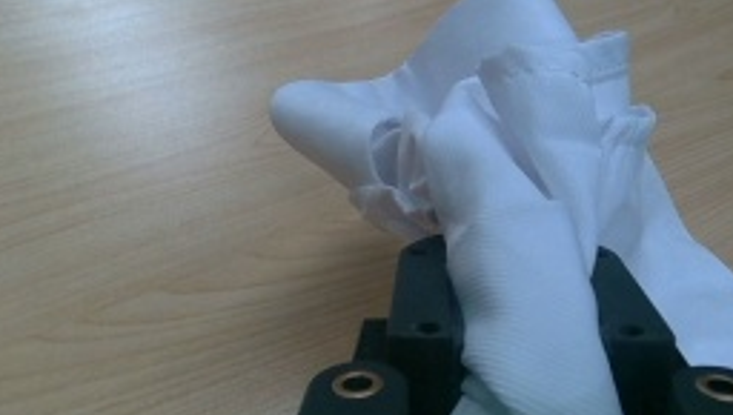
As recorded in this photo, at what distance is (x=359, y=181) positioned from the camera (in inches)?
6.05

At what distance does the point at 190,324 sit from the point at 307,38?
166 millimetres

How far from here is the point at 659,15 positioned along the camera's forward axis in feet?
1.171

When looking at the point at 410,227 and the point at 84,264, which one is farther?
the point at 84,264

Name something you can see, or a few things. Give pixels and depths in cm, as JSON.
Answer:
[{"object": "white cloth", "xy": [531, 336], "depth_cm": 7.6}]

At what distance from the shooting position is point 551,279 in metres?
0.082

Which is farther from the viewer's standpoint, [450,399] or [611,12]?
[611,12]

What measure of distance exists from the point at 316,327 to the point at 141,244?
6.7 centimetres

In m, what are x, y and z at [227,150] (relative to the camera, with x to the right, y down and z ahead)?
(-0.052, -0.022, 0.250)

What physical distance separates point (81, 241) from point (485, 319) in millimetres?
172

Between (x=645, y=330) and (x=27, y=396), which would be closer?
(x=645, y=330)

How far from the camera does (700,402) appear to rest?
0.205 feet

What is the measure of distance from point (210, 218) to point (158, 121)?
2.29 inches

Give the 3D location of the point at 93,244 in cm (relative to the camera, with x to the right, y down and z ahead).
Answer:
(-8.8, 1.3, 21.5)

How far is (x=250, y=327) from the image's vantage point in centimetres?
19.5

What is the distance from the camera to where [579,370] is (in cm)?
7.2

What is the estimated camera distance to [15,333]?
19.0 cm

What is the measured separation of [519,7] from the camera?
139mm
